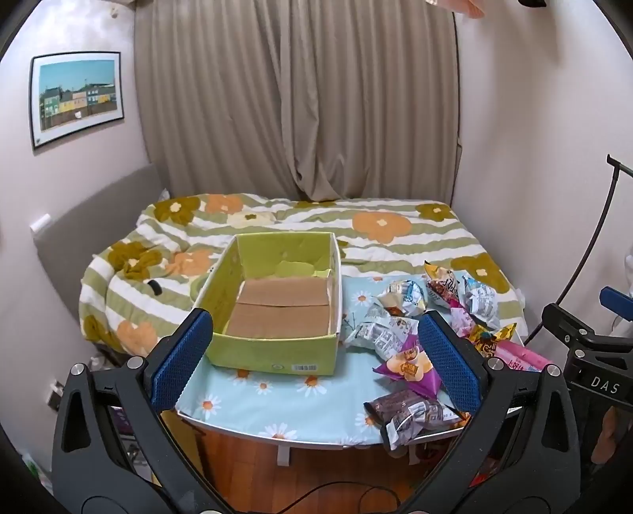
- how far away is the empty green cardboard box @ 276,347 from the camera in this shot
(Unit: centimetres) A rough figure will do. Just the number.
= 36
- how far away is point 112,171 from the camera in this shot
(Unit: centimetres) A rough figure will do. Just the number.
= 111
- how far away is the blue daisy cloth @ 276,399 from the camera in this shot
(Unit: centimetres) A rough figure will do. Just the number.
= 38
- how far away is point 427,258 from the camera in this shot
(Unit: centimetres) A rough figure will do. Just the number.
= 101
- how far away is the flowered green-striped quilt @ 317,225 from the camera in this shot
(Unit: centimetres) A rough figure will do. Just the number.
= 128
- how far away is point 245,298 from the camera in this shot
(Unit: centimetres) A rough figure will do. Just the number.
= 59
